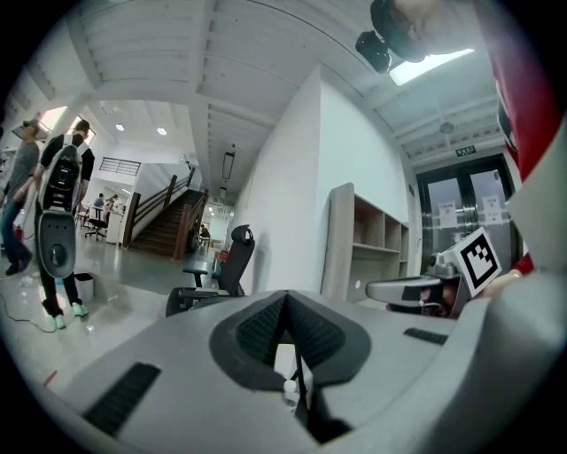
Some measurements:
From where the picture was taken, pixel (251, 179) is about 269.4 centimetres away.
From where the picture was taken, pixel (375, 136) is about 102.8 centimetres away.
From where the picture was taken, pixel (254, 283) is about 118.2 centimetres away.
From where the picture was taken, pixel (263, 185) is about 157.0 centimetres away.
From where the picture was taken, pixel (299, 114) is about 99.2 centimetres away.
From where the picture was taken, pixel (351, 144) is about 77.6 centimetres away.
Pixel (193, 232) appears at a camera distance of 367.3 centimetres.
